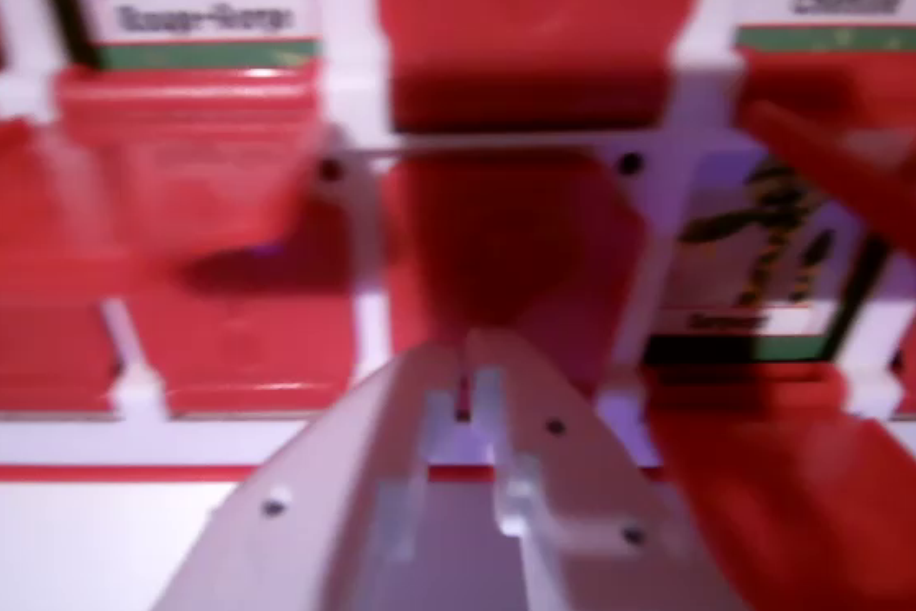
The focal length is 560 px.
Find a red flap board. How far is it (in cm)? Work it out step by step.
Pixel: (523, 241)
Endpoints: (389, 231), (629, 282)
Size in pixels = √((629 - 389)² + (282 - 231)²) = 245 px
Physical size ≈ 2.8 cm
Depth = focal length × physical size / size in pixels = 560 × 2.8 / 245 = 6.4 cm
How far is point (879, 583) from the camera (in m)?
0.052
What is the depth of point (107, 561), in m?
0.093
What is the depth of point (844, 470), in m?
0.064
